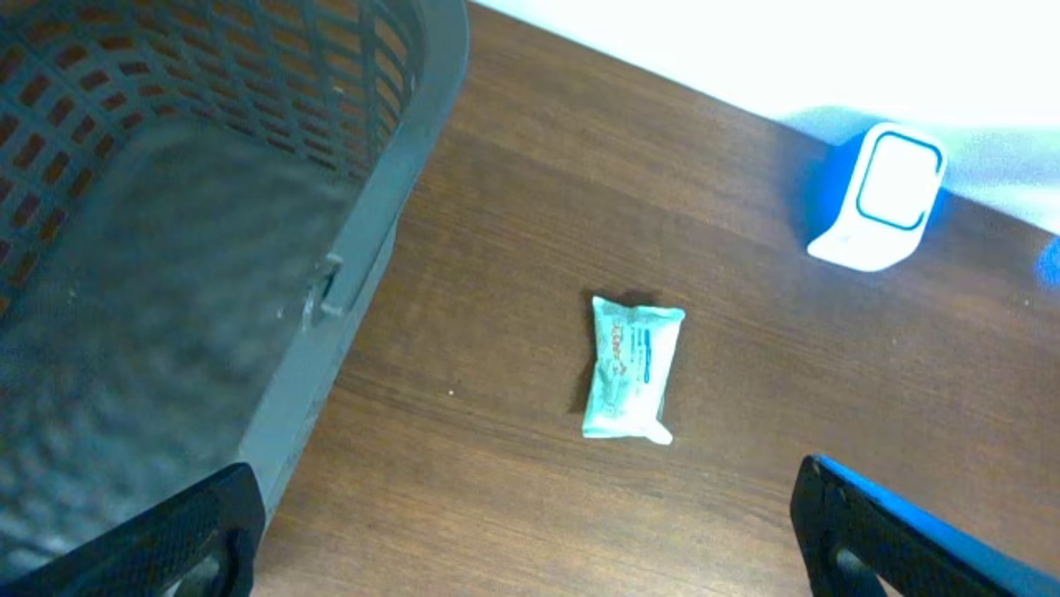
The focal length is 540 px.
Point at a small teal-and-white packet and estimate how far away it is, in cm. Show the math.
Location: (638, 330)
Edge pixels: (627, 435), (639, 306)
Size in the image = √((639 - 627)² + (435 - 306)²) = 130 px
True size ≈ 11.8 cm
Depth = focal length × true size / size in the image = 540 × 11.8 / 130 = 49.0 cm
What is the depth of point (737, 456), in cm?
50.9
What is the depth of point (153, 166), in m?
0.461
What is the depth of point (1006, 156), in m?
0.548
